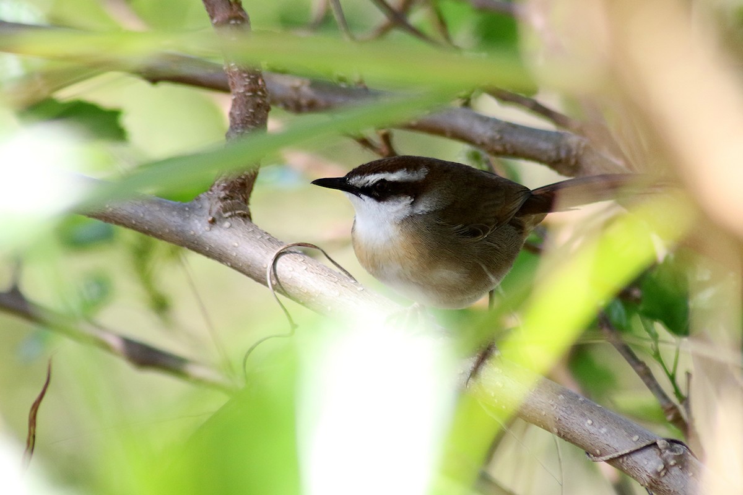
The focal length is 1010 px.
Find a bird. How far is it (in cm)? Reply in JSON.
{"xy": [450, 223], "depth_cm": 42.3}
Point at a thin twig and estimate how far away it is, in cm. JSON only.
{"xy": [273, 293], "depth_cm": 30.9}
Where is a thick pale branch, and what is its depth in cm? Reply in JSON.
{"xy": [246, 253], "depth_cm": 32.4}
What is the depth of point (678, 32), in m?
0.155
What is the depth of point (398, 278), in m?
0.410
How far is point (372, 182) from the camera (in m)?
0.416
